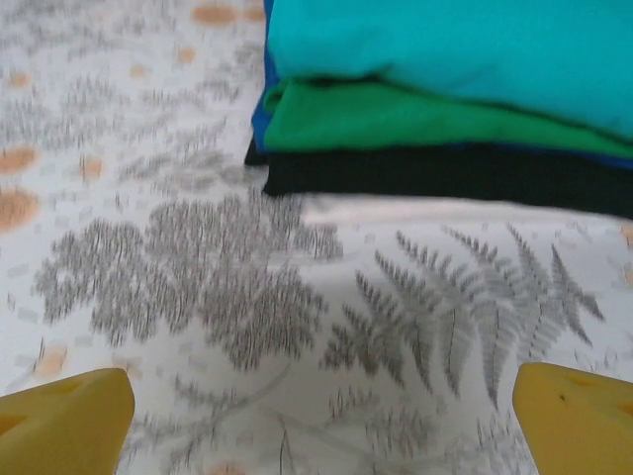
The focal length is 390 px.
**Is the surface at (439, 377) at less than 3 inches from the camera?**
no

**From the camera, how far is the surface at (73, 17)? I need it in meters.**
0.32 meters

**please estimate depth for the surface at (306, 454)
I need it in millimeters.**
158 millimeters

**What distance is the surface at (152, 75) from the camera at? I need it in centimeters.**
29 centimeters

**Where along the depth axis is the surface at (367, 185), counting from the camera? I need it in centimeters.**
22 centimeters

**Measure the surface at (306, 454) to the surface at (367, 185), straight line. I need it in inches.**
6 inches

